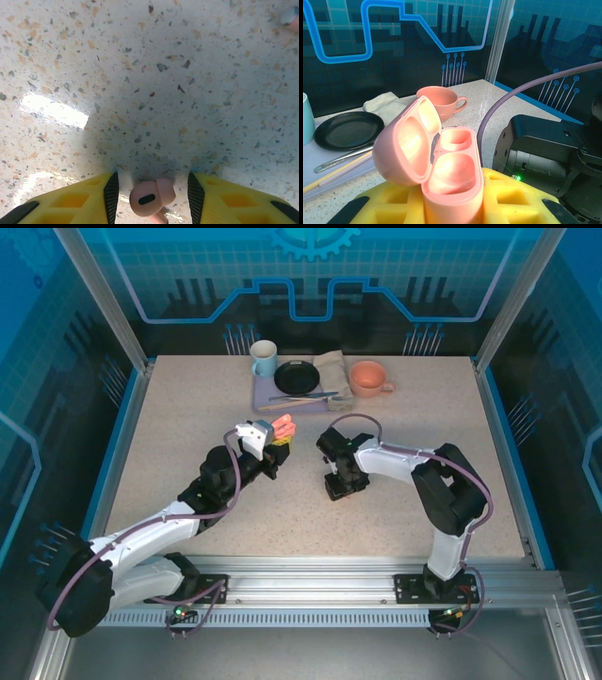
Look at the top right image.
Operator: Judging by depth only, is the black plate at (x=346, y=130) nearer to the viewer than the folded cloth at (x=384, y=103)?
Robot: yes
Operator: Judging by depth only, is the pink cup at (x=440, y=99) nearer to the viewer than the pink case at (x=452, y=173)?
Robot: no
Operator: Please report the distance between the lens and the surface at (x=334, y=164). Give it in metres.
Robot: approx. 0.362 m
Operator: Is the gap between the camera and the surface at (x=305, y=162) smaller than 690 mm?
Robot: yes
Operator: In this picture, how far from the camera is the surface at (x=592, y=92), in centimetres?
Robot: approx. 59.6 cm
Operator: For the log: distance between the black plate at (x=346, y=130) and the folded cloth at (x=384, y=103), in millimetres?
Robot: approx. 130 mm
